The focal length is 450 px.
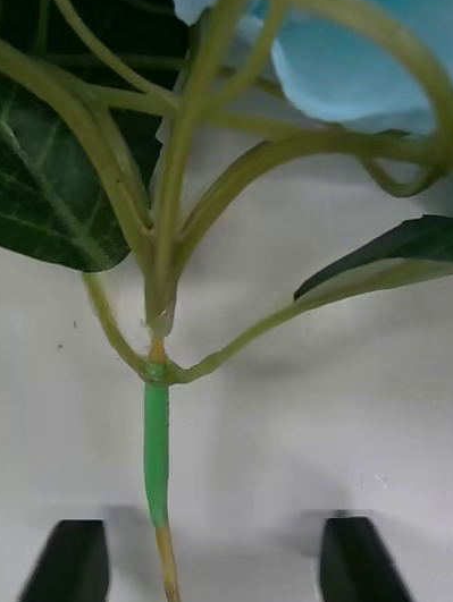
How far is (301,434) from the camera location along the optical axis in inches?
3.75

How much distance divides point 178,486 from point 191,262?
53 mm

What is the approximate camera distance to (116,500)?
0.103 m

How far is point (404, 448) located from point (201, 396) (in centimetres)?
4.4

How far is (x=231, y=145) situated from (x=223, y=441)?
0.200 ft

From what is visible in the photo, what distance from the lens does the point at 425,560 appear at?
4.04 inches

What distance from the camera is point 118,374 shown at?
0.309 ft

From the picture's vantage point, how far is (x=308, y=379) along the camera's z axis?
0.092 m

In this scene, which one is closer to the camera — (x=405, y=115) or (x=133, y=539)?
(x=405, y=115)

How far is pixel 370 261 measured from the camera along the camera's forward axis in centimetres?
8.2

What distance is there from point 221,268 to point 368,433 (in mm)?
47

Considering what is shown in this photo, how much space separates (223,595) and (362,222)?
0.315 feet

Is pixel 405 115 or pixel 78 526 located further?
pixel 78 526

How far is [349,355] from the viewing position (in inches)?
3.53

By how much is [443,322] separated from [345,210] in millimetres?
29

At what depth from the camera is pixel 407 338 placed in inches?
3.45

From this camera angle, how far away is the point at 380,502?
0.324ft

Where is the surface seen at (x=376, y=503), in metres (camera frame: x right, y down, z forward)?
(0.033, 0.045, 0.099)

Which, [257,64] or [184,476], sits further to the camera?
[184,476]

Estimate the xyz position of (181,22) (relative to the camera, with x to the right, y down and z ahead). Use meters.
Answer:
(-0.008, -0.047, 0.074)

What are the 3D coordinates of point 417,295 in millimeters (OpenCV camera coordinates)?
(36, -1, 85)
